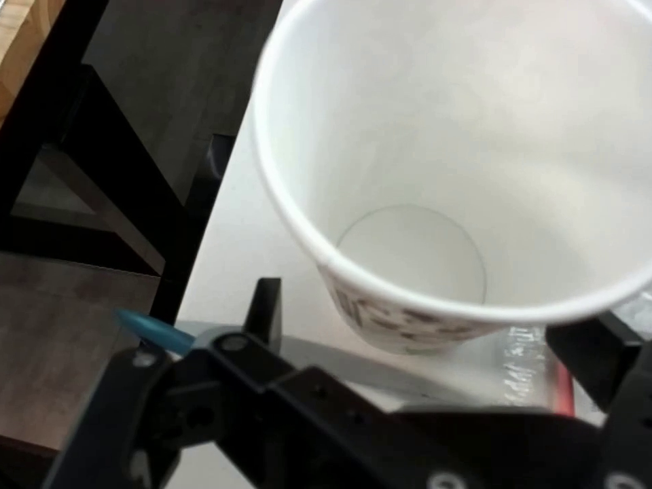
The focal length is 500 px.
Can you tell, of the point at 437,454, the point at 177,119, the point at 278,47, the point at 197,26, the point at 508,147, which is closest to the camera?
the point at 437,454

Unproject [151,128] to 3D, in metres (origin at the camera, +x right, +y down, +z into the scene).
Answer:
(-0.446, -0.296, 1.270)

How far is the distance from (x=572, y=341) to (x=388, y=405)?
0.229 ft

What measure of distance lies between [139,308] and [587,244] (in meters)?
1.08

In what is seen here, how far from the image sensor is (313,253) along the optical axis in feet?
0.29

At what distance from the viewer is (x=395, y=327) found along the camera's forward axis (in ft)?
0.39

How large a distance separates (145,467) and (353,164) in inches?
4.55

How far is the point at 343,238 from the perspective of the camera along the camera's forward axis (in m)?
0.21

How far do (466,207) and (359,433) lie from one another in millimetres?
134

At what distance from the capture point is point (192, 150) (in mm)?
1246

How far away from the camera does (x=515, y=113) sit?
0.477 ft

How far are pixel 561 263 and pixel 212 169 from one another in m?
1.03

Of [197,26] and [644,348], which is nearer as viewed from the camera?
[644,348]

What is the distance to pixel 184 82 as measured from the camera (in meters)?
1.33

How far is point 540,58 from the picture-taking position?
128mm

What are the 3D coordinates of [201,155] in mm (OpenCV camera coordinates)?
(-311, -223, 1239)

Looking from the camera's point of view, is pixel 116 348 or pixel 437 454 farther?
pixel 116 348

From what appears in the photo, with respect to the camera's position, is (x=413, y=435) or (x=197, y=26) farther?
(x=197, y=26)

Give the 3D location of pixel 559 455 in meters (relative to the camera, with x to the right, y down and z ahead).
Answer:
(0.040, 0.036, 0.086)

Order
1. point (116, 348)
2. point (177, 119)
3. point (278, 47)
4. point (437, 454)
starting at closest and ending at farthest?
point (437, 454), point (278, 47), point (116, 348), point (177, 119)

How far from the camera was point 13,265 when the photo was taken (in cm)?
113.2

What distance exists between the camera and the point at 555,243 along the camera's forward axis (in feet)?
0.49
